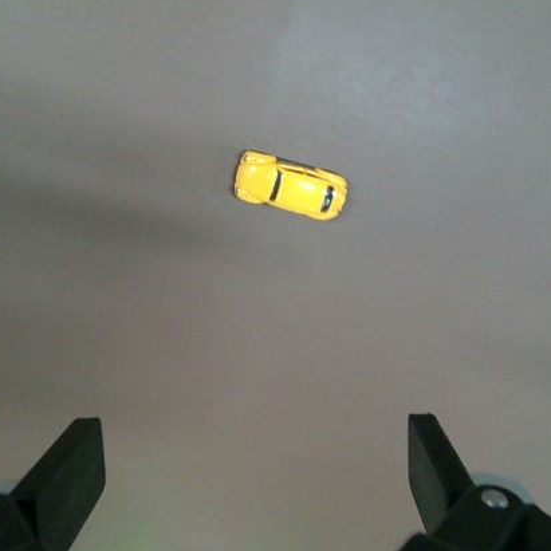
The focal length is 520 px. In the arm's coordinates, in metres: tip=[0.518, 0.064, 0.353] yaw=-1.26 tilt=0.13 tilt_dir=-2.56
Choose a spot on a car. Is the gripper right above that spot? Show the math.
Car: pixel (288, 185)
Going straight down, the gripper lands at: (263, 208)
Error right in the image ≈ 0.024 m
Error up in the image ≈ 0.028 m
Image right, in the arm's axes = (cos(yaw), sin(yaw)) = (cos(-1.26), sin(-1.26)) = (0.306, -0.952)
Image up, in the arm's axes = (-sin(yaw), cos(yaw)) = (0.952, 0.306)
Move = error right · image right + error up · image up = 0.024 · (0.306, -0.952) + 0.028 · (0.952, 0.306) = (0.034, -0.014) m
Target = tip + move = (0.518, 0.064) + (0.034, -0.014) = (0.552, 0.050) m
Distance to move = √(0.034² + (-0.014)²) = 0.037 m
Lined up (within 0.02 m)? 0.037 ≥ 0.02, so no
